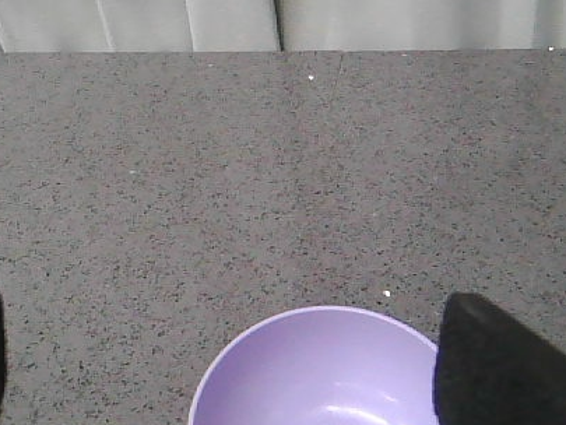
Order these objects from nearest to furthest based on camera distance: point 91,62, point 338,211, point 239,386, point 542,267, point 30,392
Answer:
point 239,386 → point 30,392 → point 542,267 → point 338,211 → point 91,62

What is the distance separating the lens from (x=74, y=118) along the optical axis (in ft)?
2.121

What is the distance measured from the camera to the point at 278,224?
1.676 feet

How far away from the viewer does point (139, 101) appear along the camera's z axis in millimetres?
657

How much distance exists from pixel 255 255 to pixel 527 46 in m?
0.346

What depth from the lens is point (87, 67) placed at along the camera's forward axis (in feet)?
2.350

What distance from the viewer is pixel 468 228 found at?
49.1cm

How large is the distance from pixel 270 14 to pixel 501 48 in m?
0.218

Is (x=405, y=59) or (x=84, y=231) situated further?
(x=405, y=59)

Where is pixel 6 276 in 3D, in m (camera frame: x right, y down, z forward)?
(-0.202, 0.047, 0.499)

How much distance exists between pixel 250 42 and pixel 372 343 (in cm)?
41.5

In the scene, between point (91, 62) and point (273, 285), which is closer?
point (273, 285)

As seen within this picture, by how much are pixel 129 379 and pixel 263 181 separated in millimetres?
195

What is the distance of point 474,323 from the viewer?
0.110m

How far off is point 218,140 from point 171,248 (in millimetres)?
130

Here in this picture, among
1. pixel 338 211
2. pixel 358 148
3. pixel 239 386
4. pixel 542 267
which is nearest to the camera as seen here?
pixel 239 386

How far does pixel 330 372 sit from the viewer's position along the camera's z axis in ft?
1.237

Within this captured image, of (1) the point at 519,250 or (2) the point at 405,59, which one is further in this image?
(2) the point at 405,59

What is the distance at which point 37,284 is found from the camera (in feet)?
1.608

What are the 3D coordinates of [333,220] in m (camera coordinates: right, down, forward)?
(0.036, 0.006, 0.509)

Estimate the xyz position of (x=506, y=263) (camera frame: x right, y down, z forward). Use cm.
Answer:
(14.2, 3.2, 46.4)

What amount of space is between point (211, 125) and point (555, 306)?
1.039 ft

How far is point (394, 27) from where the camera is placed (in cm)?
67.0
